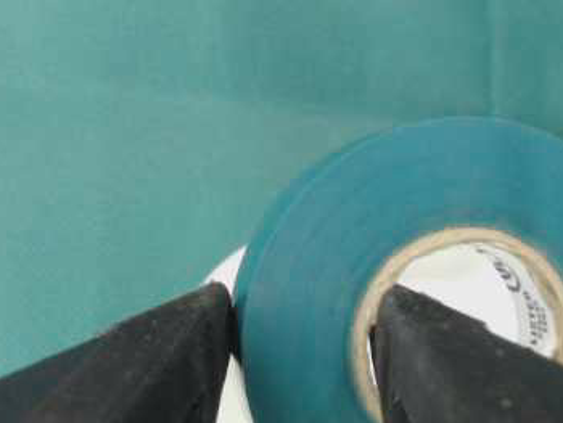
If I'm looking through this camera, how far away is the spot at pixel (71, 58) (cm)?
25 cm
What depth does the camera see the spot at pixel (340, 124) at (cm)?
26 cm
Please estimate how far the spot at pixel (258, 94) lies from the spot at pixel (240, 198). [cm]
3 cm
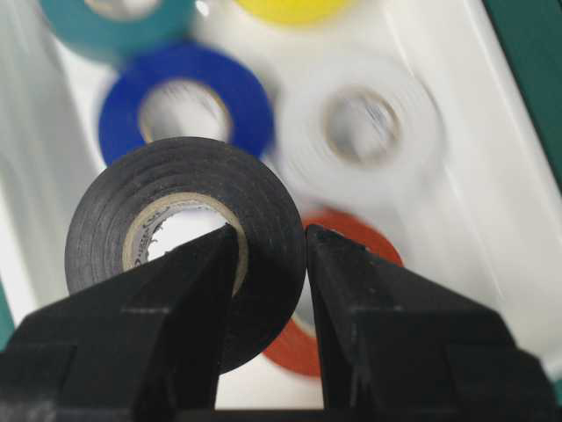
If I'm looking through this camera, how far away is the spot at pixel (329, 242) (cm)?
13 cm
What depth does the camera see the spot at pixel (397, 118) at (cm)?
26 cm
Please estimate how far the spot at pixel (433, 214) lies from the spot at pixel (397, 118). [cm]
5 cm
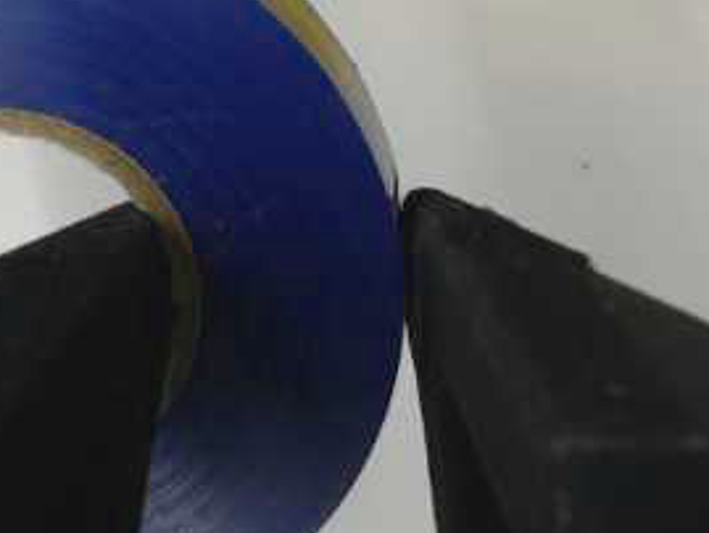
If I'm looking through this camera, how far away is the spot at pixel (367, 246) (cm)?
14 cm
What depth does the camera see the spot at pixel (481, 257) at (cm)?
13 cm
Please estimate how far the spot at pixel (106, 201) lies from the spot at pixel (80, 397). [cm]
12 cm
